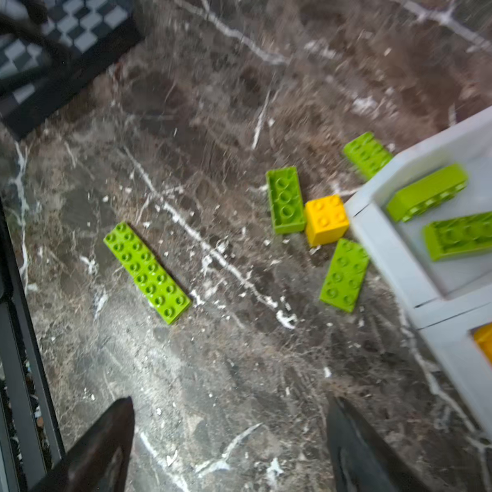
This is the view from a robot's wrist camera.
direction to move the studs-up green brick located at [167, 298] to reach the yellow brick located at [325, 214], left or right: right
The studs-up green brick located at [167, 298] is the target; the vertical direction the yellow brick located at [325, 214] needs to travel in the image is down.
